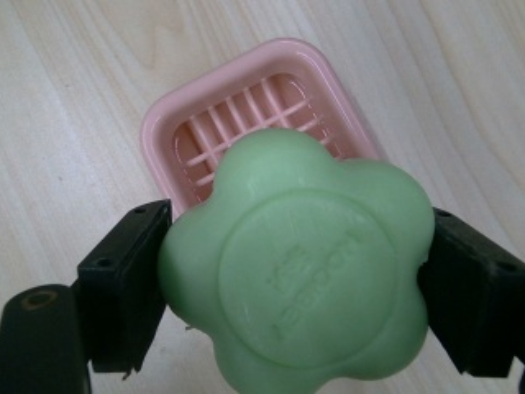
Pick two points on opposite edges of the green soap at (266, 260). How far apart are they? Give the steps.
Actual size ≈ 5.6 cm
Edge pixels: (159, 253), (415, 271)
Size in pixels = sqrt((415 - 159)^2 + (271 - 253)^2) = 257 px
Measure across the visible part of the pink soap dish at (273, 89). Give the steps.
Actual size ≈ 8.4 cm
Edge pixels: (145, 151), (344, 93)
Size in pixels = sqrt((344 - 145)^2 + (151 - 93)^2) = 207 px
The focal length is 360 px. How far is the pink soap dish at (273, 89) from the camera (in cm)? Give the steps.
Distance from the camera = focal length * actual size / size in pixels = 360 * 8.4 / 207 = 14.6 cm
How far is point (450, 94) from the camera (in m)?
0.175
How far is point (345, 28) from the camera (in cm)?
17.7
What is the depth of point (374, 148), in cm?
14.5
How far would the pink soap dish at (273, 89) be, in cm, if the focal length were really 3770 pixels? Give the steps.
Distance from the camera = focal length * actual size / size in pixels = 3770 * 8.4 / 207 = 153.0 cm
